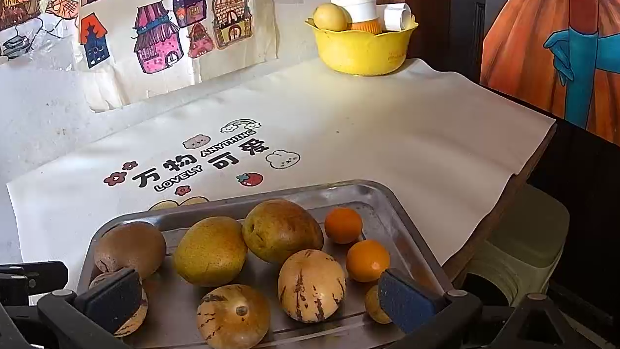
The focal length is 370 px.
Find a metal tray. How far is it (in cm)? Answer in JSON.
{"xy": [335, 344], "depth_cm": 24.5}
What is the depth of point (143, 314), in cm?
26.6
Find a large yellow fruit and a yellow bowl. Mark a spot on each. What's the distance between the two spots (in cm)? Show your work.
Large yellow fruit: pixel (311, 282), depth ≈ 24.0 cm
Yellow bowl: pixel (347, 52), depth ≈ 60.1 cm
Gap across the image ≈ 31.8 cm
Depth gap = 60.1 - 24.0 = 36.1 cm
Straight-line distance = √(gap across the image² + depth gap²) = √(31.8² + 36.1²) = 48.1 cm
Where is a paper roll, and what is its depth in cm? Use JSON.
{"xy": [396, 14], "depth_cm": 60.0}
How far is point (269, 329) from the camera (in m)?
0.262
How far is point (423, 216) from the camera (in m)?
0.342
